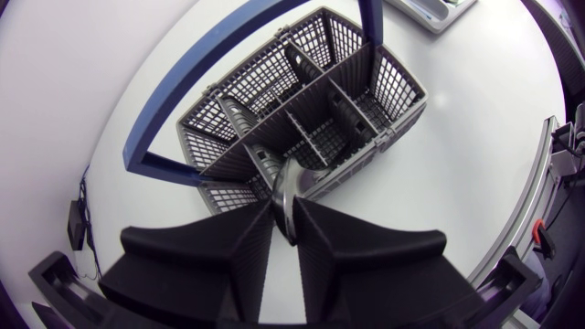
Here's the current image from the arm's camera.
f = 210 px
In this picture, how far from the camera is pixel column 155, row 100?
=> ~90mm
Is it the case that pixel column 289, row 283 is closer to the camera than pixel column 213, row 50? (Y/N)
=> N
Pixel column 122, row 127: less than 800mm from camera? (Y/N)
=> Y
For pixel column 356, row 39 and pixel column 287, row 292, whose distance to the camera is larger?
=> pixel column 287, row 292
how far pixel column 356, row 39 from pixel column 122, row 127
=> ~598mm
